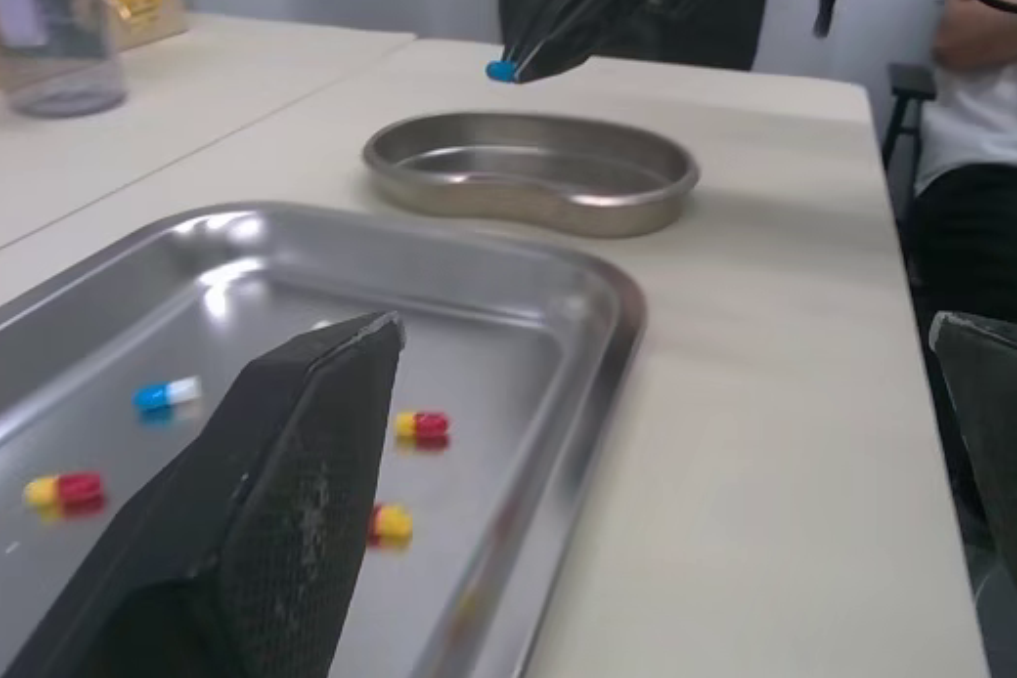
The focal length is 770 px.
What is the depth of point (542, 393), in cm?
26.2
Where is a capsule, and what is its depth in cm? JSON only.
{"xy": [77, 489], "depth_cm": 21.3}
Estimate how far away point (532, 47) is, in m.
0.316
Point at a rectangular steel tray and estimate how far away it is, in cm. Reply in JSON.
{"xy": [519, 331], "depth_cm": 29.8}
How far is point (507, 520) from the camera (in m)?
0.206
